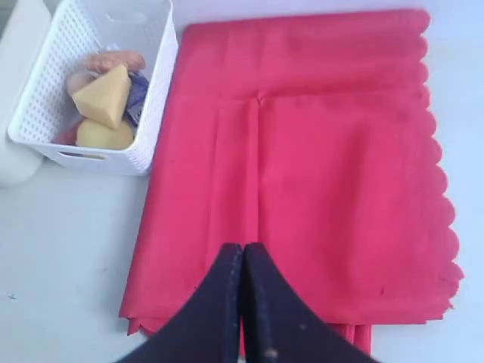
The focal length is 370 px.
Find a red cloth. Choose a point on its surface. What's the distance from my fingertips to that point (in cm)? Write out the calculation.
Where the fingertips would meet: at (245, 271), depth: about 12.0 cm
Red cloth: at (302, 151), depth: about 45.5 cm
Forward = object depth - fingertip depth = 45.5 - 12.0 = 33.5 cm
Right of the fingertips: about 7.4 cm
Down from the fingertips: about -5.2 cm
Distance = sqrt(forward^2 + right^2 + down^2) = sqrt(33.5^2 + 7.4^2 + (-5.2)^2) = 34.7 cm
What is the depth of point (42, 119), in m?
0.449
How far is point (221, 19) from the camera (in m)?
0.513
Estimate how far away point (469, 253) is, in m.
0.402
